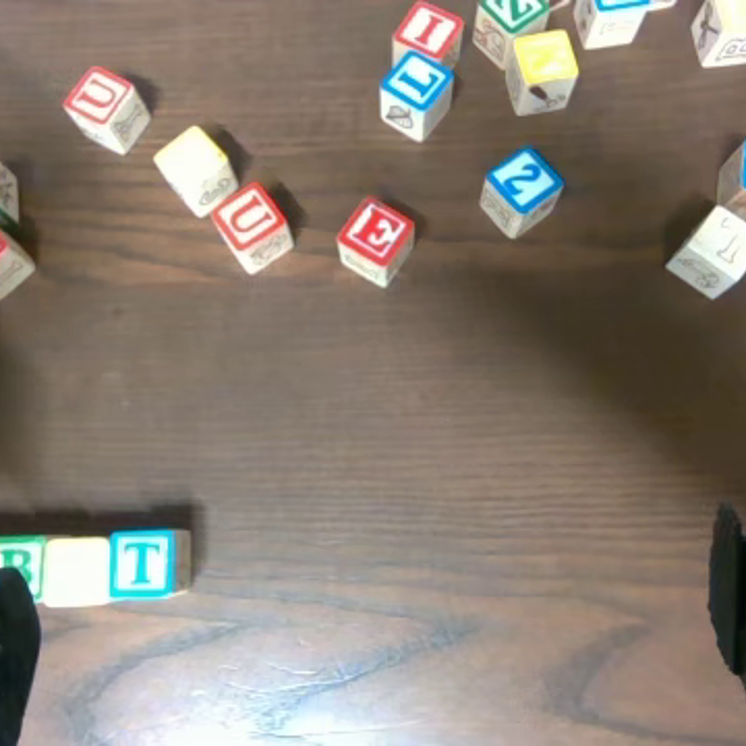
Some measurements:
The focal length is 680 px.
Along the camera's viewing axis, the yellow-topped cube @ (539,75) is 362 mm out.
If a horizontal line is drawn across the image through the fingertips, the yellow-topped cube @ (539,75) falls above it.
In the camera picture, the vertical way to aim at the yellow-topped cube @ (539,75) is up.
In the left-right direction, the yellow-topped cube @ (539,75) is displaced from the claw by 94 mm right.
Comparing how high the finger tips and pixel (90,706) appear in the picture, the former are higher.
